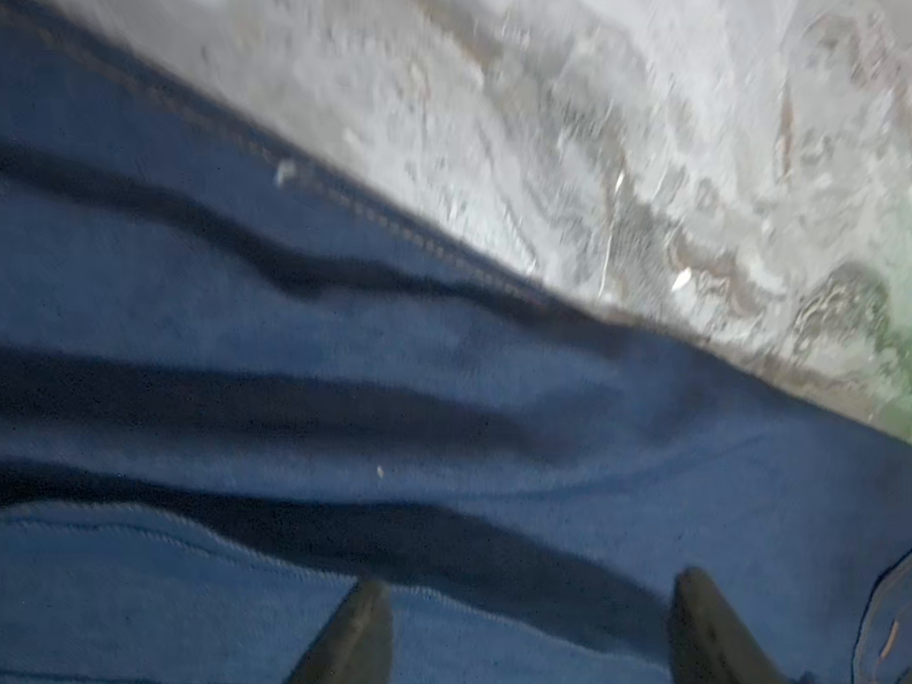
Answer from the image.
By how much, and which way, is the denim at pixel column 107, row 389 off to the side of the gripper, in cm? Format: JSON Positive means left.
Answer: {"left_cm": 11.4}
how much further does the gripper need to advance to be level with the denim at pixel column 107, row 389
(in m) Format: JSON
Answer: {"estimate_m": 0.066}
